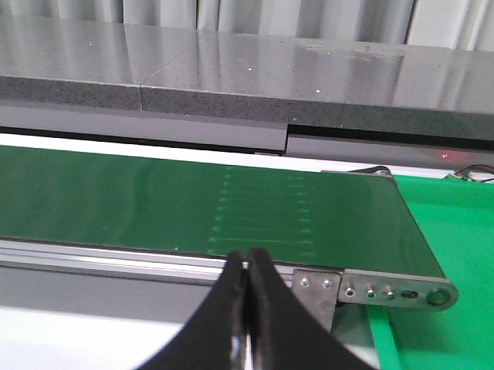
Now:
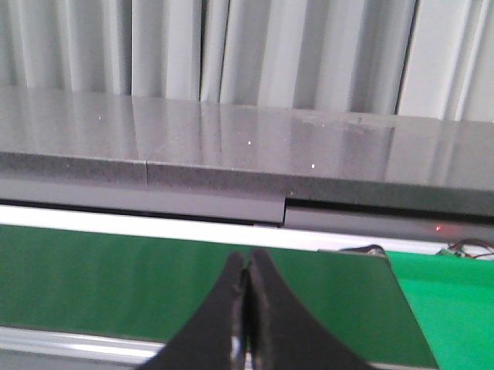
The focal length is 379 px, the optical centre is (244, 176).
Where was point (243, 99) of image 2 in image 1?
[243, 28]
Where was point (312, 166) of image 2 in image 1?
[317, 91]
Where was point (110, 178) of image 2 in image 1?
[104, 103]
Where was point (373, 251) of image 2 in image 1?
[379, 172]
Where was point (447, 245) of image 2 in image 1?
[453, 171]
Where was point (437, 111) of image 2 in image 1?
[448, 41]
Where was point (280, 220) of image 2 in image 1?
[282, 148]
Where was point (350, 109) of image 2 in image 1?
[357, 39]
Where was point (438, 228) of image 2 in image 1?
[444, 155]
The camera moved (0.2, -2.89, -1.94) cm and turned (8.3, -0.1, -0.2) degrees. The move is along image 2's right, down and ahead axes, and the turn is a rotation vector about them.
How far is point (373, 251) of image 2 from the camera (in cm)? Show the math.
Match in image 1: (379, 172)
Lens distortion: small
Without the rotation = (379, 172) rotated by (-8.3, 0.1, 0.2) degrees = (381, 228)
Shift in y = 228 − 251 = -23 px
Pixels from centre = 228 − 176 = 52 px
Depth = (focal length × move down − pixels from centre × move ahead) ÷ shift = (379 × (-2.89) − 52 × (-1.94)) ÷ (-23) = (-1095.31 − (-100.88)) ÷ (-23) = -994.43 ÷ (-23) = 43.2 cm
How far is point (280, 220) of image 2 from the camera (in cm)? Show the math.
Match in image 1: (282, 148)
Lens distortion: small
Without the rotation = (282, 148) rotated by (-8.3, 0.1, 0.2) degrees = (283, 203)
Shift in y = 203 − 220 = -17 px
Pixels from centre = 203 − 176 = 27 px
Depth = (focal length × move down − pixels from centre × move ahead) ÷ shift = (379 × (-2.89) − 27 × (-1.94)) ÷ (-17) = (-1095.31 − (-52.38)) ÷ (-17) = -1042.93 ÷ (-17) = 61.3 cm
